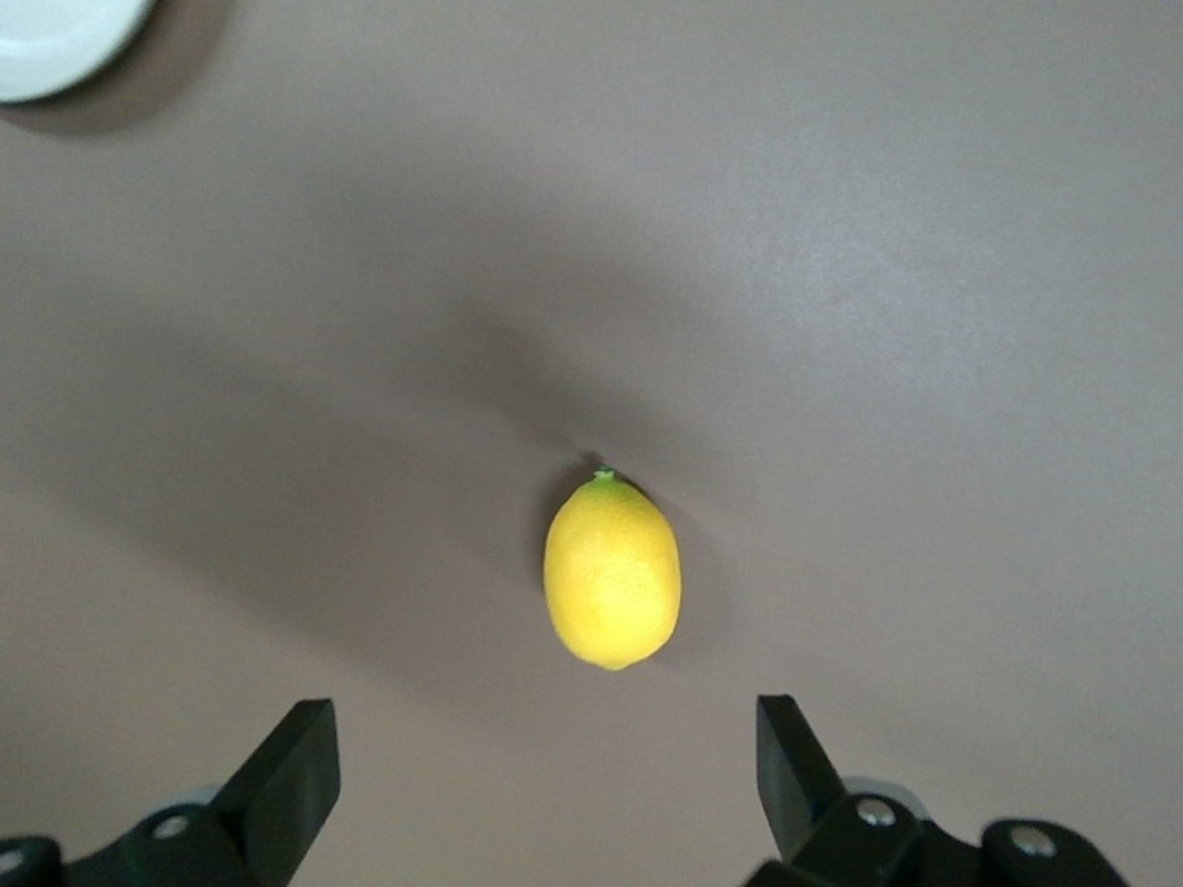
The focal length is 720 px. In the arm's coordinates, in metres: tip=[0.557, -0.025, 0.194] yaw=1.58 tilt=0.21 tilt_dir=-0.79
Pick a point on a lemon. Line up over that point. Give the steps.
Lemon: at (610, 564)
Where the gripper would land: (620, 492)
Offset right in the image ~ -0.001 m
Offset up in the image ~ -0.024 m
Image right, in the arm's axes = (cos(yaw), sin(yaw)) = (cos(1.58), sin(1.58)) = (-0.009, 1.000)
Image up, in the arm's axes = (-sin(yaw), cos(yaw)) = (-1.000, -0.009)
Move = offset right * image right + offset up * image up = -0.001 * (-0.009, 1.000) + (-0.024) * (-1.000, -0.009) = (0.024, -0.001) m
Goal = tip + move = (0.557, -0.025) + (0.024, -0.001) = (0.581, -0.026) m
Distance to move = sqrt(0.024**2 + (-0.001)**2) = 0.024 m
Already lined up (within 0.02 m)? 0.024 >= 0.02, so no
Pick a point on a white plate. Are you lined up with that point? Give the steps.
White plate: at (56, 41)
Where the gripper would land: (620, 492)
Offset right in the image ~ -0.262 m
Offset up in the image ~ 0.198 m
Image right, in the arm's axes = (cos(yaw), sin(yaw)) = (cos(1.58), sin(1.58)) = (-0.009, 1.000)
Image up, in the arm's axes = (-sin(yaw), cos(yaw)) = (-1.000, -0.009)
Move = offset right * image right + offset up * image up = -0.262 * (-0.009, 1.000) + 0.198 * (-1.000, -0.009) = (-0.196, -0.264) m
Goal = tip + move = (0.557, -0.025) + (-0.196, -0.264) = (0.361, -0.289) m
Distance to move = sqrt((-0.196)**2 + (-0.264)**2) = 0.329 m
Lined up (within 0.02 m)? 0.329 >= 0.02, so no
